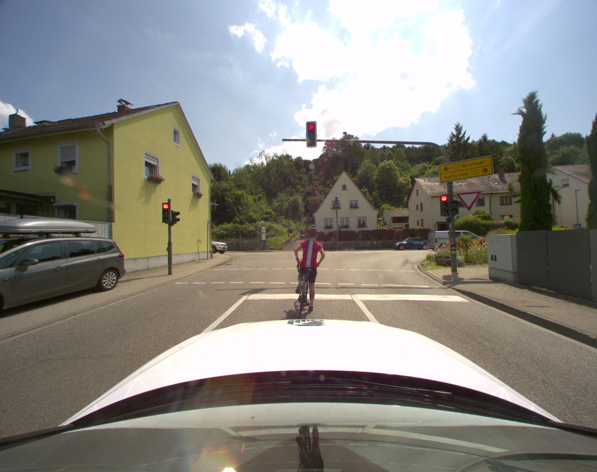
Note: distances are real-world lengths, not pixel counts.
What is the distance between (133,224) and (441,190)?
124 feet

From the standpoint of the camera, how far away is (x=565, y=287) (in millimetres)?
4953

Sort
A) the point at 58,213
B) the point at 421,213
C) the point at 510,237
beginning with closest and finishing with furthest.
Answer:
the point at 510,237, the point at 58,213, the point at 421,213

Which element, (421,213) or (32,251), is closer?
(32,251)

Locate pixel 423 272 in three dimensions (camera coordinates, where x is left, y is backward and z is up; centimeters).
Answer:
(-497, -917, -153)

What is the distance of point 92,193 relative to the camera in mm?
9613

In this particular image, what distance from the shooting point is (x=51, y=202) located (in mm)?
9868

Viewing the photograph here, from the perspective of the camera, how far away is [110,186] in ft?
30.7

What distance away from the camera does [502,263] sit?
6697 millimetres

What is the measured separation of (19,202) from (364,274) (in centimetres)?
1463

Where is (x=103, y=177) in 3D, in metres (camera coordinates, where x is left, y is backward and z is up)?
(8.50, -9.55, 2.40)

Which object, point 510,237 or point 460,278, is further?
point 460,278

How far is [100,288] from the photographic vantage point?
668 cm

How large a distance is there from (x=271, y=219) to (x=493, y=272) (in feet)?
131

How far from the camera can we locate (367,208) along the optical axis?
34.5 m

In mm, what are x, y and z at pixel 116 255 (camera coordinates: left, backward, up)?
(6010, -7219, -668)

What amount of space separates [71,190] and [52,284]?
275 inches

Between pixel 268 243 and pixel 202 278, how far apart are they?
2341 centimetres

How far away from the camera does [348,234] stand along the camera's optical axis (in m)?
29.3

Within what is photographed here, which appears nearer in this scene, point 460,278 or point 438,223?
point 460,278

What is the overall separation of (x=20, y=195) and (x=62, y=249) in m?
6.29

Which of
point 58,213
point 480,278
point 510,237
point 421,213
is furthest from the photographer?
point 421,213

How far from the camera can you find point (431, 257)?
1251cm
